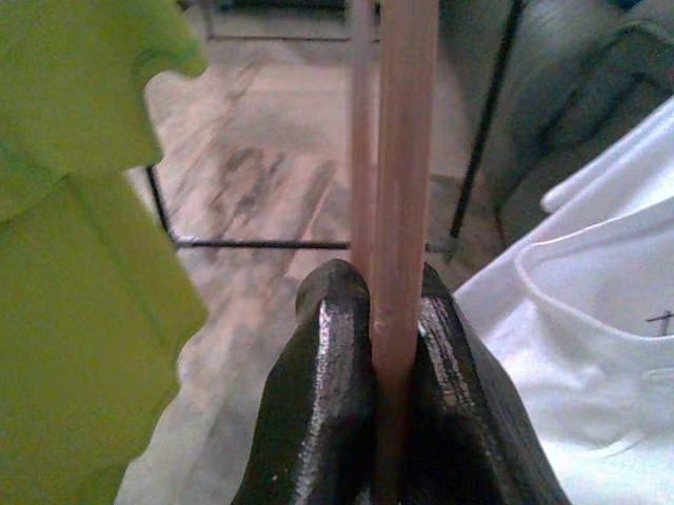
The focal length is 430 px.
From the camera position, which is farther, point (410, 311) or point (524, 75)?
point (524, 75)

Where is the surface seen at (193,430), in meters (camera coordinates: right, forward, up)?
(-0.238, 0.712, -0.308)

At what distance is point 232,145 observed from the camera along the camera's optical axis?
995 millimetres

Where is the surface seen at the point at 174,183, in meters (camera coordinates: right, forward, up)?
(-0.354, 0.939, 0.135)

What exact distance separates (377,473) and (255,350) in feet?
2.47

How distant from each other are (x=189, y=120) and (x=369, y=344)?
106.7 cm

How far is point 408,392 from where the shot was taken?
6.2 centimetres

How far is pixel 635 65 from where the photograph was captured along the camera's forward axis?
479mm

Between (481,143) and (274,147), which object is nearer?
(481,143)

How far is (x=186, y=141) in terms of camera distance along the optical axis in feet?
3.26

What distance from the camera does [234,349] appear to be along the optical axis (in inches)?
30.83

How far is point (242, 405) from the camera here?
736 millimetres

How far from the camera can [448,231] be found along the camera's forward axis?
0.90 metres

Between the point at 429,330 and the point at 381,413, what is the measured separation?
14 millimetres

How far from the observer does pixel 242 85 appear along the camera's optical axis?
3.541 feet

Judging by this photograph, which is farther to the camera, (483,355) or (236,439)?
(236,439)

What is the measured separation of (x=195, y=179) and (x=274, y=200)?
7.18 inches
